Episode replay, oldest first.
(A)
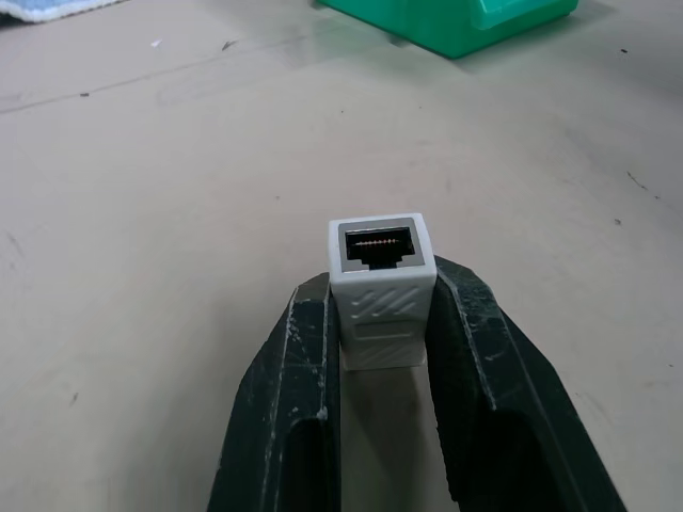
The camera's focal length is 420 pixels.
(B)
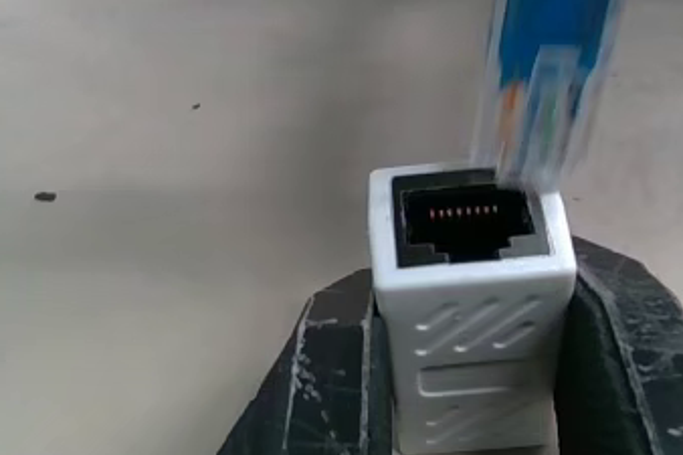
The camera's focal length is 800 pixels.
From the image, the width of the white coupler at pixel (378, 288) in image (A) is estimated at 2.0 cm.
